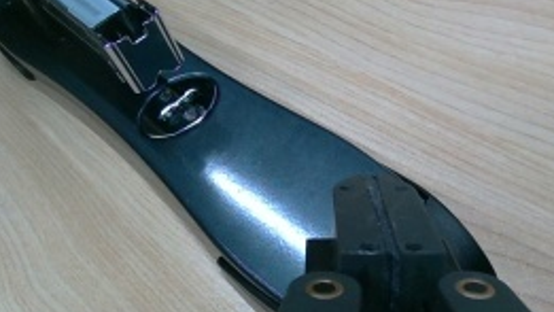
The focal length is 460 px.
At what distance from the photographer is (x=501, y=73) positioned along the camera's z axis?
15.1cm

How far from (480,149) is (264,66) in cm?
8.6

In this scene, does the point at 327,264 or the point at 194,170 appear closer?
the point at 327,264

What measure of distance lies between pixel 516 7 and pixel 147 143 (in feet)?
0.464

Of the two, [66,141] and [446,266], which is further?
[66,141]

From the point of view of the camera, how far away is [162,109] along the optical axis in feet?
0.497

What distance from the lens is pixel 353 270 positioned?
70 mm

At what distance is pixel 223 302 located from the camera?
0.415 ft

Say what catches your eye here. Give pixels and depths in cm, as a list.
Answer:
- open magazine [98, 15]: 13.7 cm
- oval metal anvil [177, 107]: 15.1 cm

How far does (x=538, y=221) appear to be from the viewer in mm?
118

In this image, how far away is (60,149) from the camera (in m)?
0.178

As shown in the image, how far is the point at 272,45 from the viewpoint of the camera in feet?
0.610

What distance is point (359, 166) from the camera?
0.118 m

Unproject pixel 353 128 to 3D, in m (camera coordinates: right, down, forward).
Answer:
(0.026, -0.009, 0.152)

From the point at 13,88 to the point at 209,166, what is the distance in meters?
0.117

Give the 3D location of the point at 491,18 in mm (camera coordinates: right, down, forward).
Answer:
(81, -52, 168)

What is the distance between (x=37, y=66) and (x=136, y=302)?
10.0 centimetres

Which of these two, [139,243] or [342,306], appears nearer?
[342,306]
